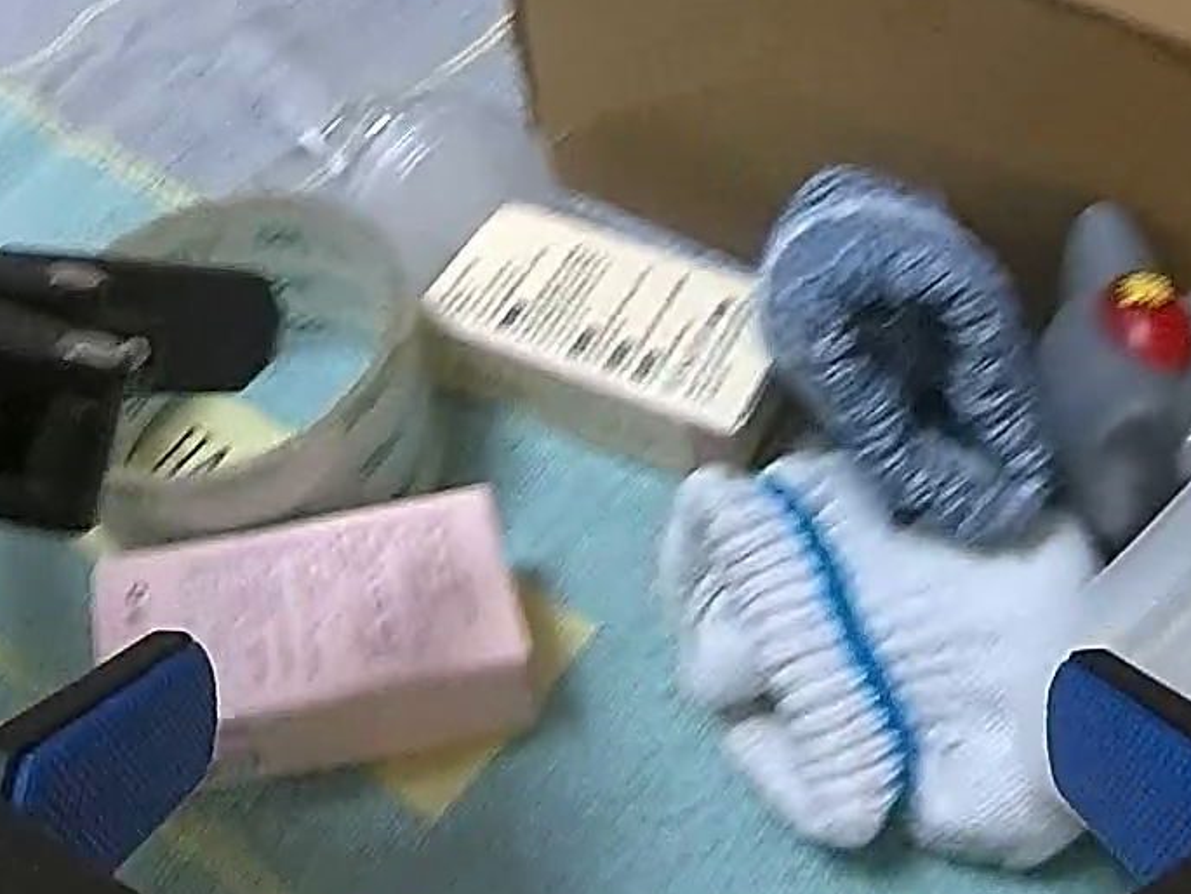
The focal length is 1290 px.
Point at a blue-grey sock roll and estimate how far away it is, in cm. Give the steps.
Position in the image: (908, 362)
Endpoints: (815, 432), (1014, 293)
Apparent size = √((1014 - 815)² + (432 - 293)²) = 243 px
True size ≈ 3.9 cm
Depth = focal length · true size / apparent size = 1290 · 3.9 / 243 = 20.7 cm
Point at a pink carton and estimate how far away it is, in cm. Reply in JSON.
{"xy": [317, 632], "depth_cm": 21.9}
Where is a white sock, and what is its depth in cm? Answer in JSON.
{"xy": [856, 658], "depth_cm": 20.3}
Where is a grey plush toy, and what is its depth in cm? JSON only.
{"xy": [1134, 362], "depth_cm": 20.4}
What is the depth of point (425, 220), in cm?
29.0
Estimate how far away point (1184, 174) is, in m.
0.215
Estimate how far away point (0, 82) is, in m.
0.394
